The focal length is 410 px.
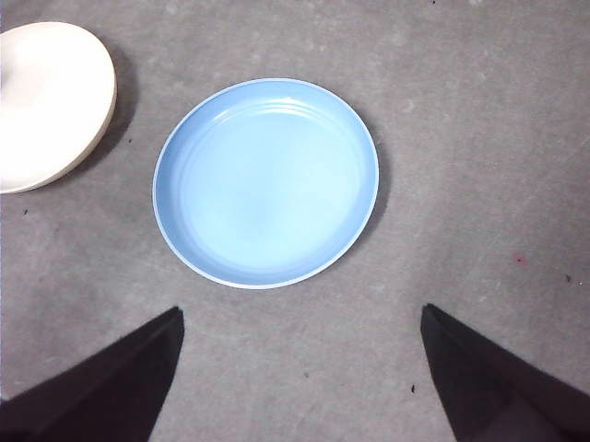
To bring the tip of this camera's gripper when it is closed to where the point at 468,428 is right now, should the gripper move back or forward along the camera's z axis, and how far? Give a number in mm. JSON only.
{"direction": "back", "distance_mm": 27}

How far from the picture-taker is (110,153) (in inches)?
16.54

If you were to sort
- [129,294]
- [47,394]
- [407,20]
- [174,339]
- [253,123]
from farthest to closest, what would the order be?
[407,20] → [253,123] → [129,294] → [174,339] → [47,394]

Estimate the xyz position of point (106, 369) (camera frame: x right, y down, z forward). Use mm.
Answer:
(-40, 31, 85)

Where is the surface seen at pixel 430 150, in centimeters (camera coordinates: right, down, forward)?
(11.6, -6.3, 37.8)

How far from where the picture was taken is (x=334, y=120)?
38.3 centimetres

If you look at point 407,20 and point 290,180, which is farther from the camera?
point 407,20

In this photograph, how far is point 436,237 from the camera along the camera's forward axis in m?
0.351

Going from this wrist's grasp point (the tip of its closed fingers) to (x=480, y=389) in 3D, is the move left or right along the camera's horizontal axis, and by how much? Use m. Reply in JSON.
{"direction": "right", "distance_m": 0.037}

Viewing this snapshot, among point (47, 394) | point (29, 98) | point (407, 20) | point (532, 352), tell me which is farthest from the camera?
point (29, 98)

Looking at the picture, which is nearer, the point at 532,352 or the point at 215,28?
the point at 532,352

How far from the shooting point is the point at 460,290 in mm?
334

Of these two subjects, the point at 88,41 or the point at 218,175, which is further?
the point at 88,41

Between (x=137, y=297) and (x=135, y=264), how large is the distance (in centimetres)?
3.0

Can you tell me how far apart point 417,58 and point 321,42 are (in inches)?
3.90

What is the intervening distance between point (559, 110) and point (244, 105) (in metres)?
0.287

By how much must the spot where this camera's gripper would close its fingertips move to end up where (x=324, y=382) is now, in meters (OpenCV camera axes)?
(0.017, 0.098, 0.202)

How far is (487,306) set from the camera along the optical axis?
1.076 ft

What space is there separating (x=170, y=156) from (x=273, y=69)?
0.465 feet

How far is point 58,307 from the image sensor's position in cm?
37.2

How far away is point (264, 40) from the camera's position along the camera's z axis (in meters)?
0.444

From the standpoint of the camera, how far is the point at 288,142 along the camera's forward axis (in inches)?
15.43

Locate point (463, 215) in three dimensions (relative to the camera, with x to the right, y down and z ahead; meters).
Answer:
(0.137, -0.003, 0.354)

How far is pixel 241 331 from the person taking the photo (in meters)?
0.347

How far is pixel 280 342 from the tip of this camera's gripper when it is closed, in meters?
0.228

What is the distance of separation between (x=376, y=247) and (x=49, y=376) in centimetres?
29.9

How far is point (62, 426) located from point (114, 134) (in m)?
0.406
